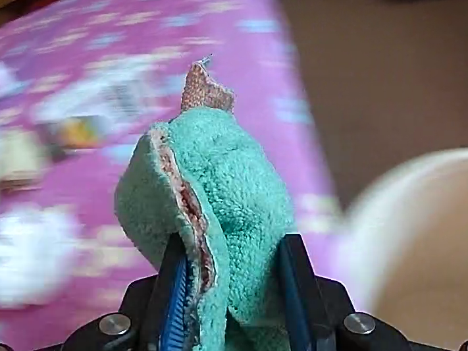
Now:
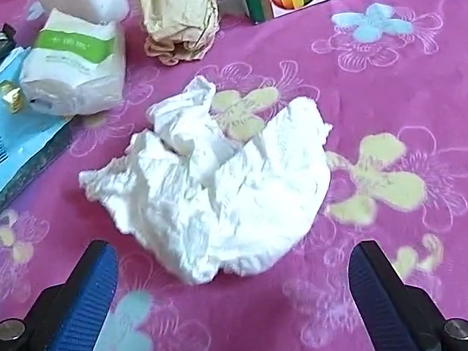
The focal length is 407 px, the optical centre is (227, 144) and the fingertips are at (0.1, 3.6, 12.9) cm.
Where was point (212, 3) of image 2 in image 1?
[43, 152]
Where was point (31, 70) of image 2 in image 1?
out of view
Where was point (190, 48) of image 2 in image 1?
[30, 181]
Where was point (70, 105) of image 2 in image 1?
out of view
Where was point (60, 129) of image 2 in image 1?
out of view
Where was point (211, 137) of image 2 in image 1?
[29, 234]
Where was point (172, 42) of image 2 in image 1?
[17, 180]
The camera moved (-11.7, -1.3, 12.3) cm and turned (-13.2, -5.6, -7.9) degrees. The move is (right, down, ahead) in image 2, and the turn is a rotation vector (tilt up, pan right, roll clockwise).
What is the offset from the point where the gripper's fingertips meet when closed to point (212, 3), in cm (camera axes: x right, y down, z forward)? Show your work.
In image 1: (43, 152)
Lens distortion: too large to triangulate
Depth: about 21.3 cm
Right of the camera: about -0.8 cm
Down from the camera: about -7.7 cm
From the fingertips = (right, down, depth) - fingertips = (-0.8, -7.7, 21.3) - (0.1, 3.6, 12.9) = (-0.9, -11.3, 8.4) cm
Between the fingers? no
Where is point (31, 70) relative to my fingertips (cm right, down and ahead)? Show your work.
In image 1: out of view, so can't triangulate
Depth: about 18.3 cm
Right of the camera: about -9.7 cm
Down from the camera: about -3.7 cm
From the fingertips = (right, down, depth) - fingertips = (-9.7, -3.7, 18.3) - (0.1, 3.6, 12.9) = (-9.8, -7.3, 5.4) cm
Between the fingers? no
